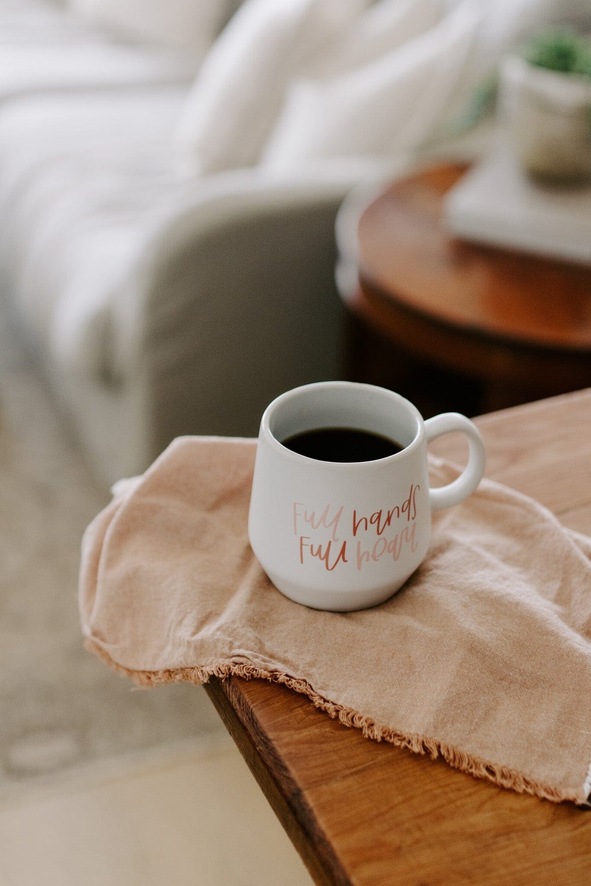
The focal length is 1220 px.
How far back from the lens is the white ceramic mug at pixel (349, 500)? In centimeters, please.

Approx. 58.1 centimeters

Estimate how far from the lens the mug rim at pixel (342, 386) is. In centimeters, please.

Approx. 64.2 centimeters

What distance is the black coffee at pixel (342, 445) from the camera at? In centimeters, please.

Approx. 63.7 centimeters

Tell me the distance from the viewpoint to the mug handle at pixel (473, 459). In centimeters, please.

Approx. 63.7 centimeters

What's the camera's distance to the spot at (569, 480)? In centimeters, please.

Approx. 72.7 centimeters

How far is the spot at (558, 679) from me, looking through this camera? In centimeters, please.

Approx. 59.5 centimeters

